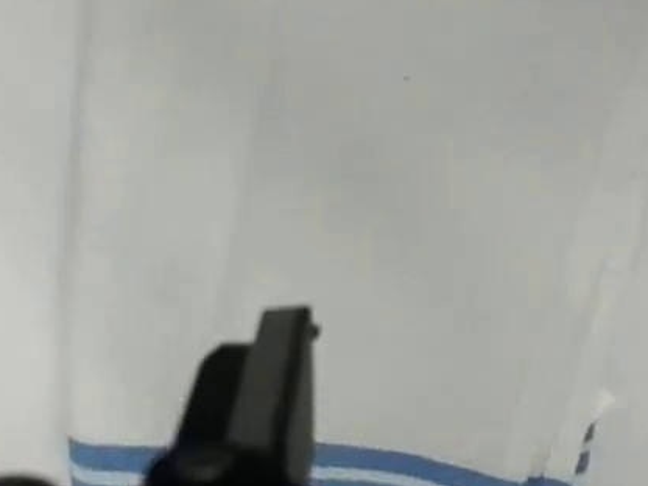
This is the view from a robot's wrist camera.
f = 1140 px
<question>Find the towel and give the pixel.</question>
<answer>[419, 97]</answer>
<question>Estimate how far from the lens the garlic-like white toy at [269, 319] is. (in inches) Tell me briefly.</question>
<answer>I can't tell, because I don't see any garlic-like white toy.</answer>
